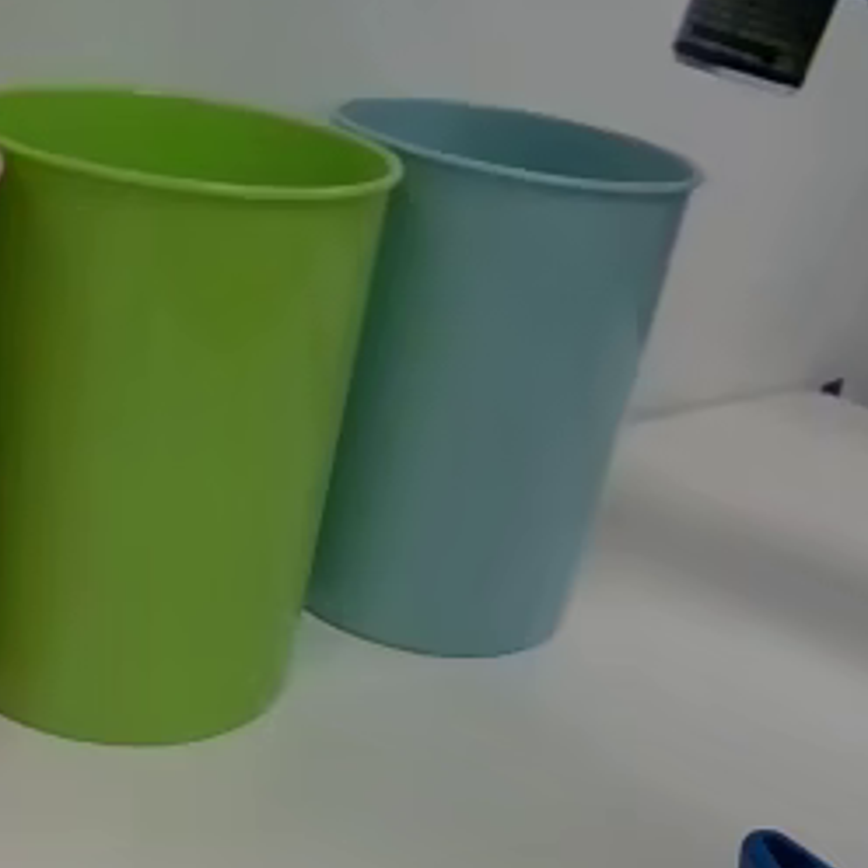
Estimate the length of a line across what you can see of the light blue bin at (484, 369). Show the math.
Physical size: about 25.2 cm
Edge pixels: (487, 656), (519, 114)
Size in pixels = sqrt((519 - 487)^2 + (656 - 114)^2) = 543 px
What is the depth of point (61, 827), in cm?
47.2
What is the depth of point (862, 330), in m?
1.079
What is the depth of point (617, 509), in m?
0.786
